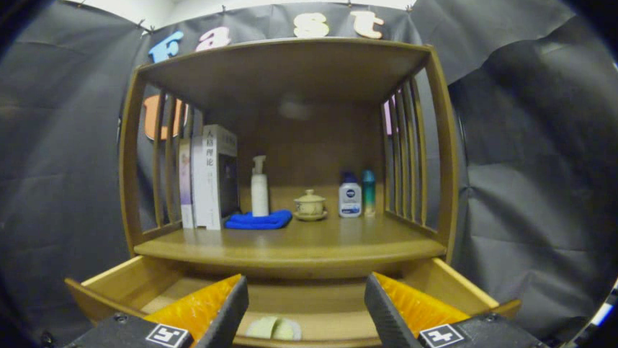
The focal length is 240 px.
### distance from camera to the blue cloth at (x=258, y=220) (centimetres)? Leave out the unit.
51.4

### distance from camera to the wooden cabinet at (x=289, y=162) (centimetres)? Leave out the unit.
65.6

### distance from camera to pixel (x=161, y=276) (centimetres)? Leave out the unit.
34.9

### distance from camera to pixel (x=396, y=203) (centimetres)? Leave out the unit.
54.2

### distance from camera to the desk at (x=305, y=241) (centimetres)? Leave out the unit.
40.4

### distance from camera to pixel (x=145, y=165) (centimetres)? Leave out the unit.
103.7

